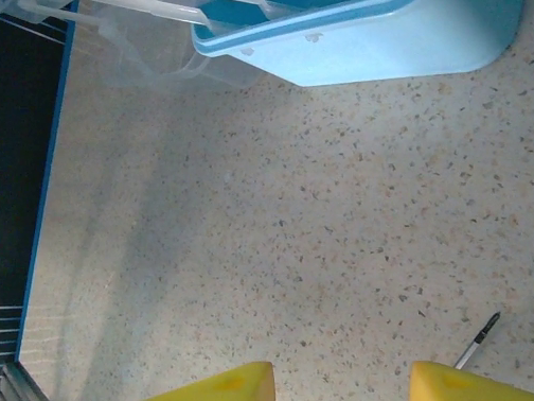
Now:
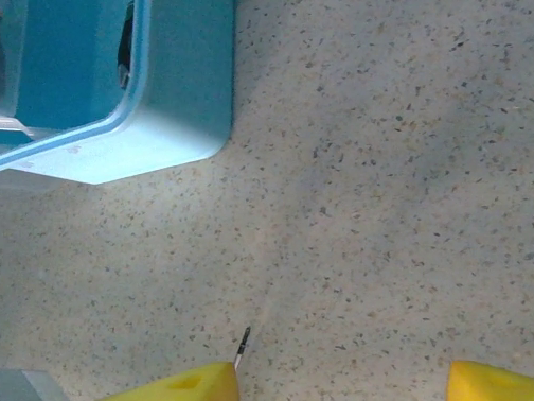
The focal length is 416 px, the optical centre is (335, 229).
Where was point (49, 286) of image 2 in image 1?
[234, 192]
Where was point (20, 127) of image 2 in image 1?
[257, 0]
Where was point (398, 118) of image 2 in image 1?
out of view
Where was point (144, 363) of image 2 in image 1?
[334, 307]
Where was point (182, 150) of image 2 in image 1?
[449, 56]
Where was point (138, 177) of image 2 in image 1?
[357, 85]
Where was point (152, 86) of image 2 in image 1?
out of view
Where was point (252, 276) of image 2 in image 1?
[511, 245]
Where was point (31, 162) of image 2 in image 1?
[253, 49]
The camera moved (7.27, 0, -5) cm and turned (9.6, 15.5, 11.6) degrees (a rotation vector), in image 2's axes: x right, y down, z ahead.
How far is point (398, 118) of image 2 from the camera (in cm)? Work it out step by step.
Same point in image 1: out of view, so can't triangulate
Depth by eye ≈ 20.1 cm
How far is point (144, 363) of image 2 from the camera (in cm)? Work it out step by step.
Same point in image 1: (334, 307)
Lens distortion: small
With the camera's turn undone = (334, 307) rotated by (-9.6, -15.5, -11.6) degrees = (241, 397)
Shift in x = 241 - 144 = 97 px
Pixels from centre = 241 - 335 = -94 px
Depth = (focal length · move right - pixels from centre · move ahead) / shift = (416 · 7.27 - (-94) · (-5)) / 97 = (3024.32 - 470) / 97 = 2554.32 / 97 = 26.3 cm
